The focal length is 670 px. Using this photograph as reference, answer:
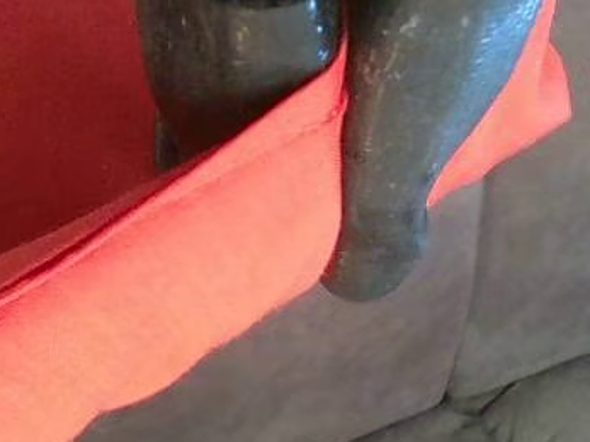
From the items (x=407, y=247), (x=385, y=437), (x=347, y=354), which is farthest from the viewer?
(x=385, y=437)

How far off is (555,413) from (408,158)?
780 millimetres

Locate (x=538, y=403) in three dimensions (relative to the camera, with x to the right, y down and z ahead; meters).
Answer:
(0.275, 0.208, 0.766)

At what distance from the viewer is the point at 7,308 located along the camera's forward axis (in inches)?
2.32

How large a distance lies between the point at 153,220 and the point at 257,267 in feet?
0.04

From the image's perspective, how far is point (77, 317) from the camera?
0.201 feet

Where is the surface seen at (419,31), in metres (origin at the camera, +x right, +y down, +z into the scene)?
(0.010, -0.015, 0.057)

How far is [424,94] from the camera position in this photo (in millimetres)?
61

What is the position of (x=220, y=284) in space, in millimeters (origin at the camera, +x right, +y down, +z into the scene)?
(-8, 7, 67)

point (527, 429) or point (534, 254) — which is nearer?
point (534, 254)

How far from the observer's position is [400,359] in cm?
64.2

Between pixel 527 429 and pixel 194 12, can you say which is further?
pixel 527 429

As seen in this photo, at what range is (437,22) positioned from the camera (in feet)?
0.19

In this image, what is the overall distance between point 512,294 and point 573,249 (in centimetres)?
6.8

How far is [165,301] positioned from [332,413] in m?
0.62

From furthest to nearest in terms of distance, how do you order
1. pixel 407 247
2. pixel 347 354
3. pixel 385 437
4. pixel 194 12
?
pixel 385 437 → pixel 347 354 → pixel 407 247 → pixel 194 12

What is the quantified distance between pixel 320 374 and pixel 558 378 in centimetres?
33.3

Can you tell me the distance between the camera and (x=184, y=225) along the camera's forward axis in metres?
0.06

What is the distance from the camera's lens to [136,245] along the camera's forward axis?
2.43 inches

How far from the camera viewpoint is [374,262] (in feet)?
0.25

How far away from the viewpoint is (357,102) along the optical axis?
0.06m

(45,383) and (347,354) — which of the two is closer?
(45,383)
